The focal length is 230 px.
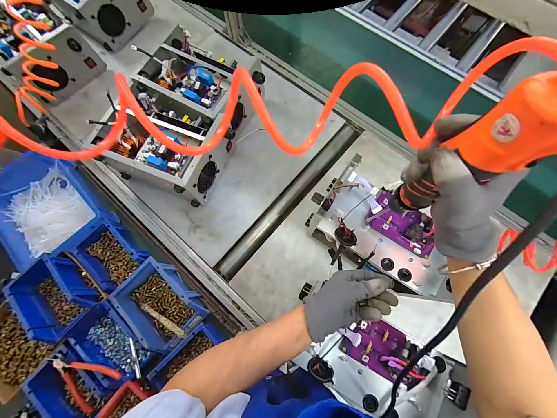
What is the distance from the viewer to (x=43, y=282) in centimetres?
52.6

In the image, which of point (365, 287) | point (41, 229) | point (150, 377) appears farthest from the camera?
point (41, 229)

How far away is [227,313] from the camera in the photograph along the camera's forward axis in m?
0.586

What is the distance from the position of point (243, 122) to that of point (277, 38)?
34.6cm

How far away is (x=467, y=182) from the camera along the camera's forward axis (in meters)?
0.196

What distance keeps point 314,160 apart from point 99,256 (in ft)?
2.047

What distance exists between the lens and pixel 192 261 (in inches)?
24.70

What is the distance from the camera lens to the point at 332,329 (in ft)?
1.105

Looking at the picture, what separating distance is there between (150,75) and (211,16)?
45.4 centimetres

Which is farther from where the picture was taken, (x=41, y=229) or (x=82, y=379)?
(x=41, y=229)

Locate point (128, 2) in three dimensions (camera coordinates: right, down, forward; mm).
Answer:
(-492, -675, 766)

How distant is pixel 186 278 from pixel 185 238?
0.351 ft

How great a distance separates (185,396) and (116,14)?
1.074 metres

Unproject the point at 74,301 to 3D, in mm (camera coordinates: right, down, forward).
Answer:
(-412, 186, 472)

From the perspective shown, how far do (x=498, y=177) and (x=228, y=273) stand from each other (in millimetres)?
575

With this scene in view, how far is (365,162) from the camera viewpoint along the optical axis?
699 millimetres

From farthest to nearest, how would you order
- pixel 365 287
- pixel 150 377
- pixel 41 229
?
pixel 41 229 → pixel 150 377 → pixel 365 287

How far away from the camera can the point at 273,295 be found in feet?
1.936

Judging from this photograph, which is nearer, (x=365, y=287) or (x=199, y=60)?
(x=365, y=287)

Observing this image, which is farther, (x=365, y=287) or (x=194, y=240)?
(x=194, y=240)

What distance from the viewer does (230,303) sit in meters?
0.596

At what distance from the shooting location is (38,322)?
470mm

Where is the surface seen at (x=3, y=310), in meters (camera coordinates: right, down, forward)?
(-0.621, 0.230, 0.529)
